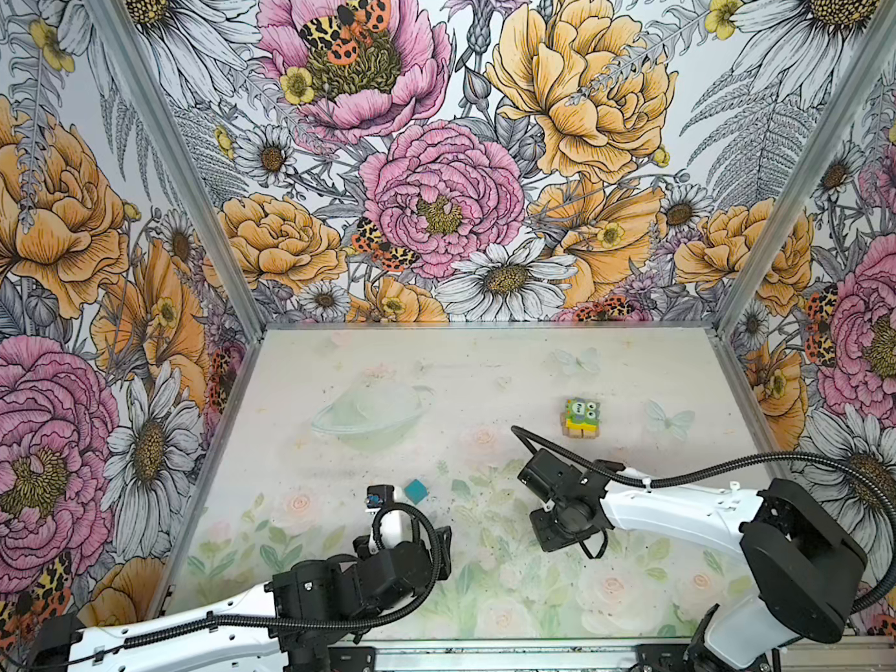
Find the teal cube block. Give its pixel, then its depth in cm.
(416, 490), 93.4 cm
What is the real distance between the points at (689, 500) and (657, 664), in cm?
38.9
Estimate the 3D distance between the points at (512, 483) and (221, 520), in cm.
54.8
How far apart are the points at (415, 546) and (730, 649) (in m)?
0.418
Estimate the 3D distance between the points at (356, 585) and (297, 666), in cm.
18.4
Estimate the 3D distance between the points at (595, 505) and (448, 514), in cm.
37.8
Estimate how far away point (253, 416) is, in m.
1.075
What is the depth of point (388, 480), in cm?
96.7
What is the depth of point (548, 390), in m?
1.118
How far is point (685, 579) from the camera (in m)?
0.849
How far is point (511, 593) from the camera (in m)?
0.835
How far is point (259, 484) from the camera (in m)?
0.963
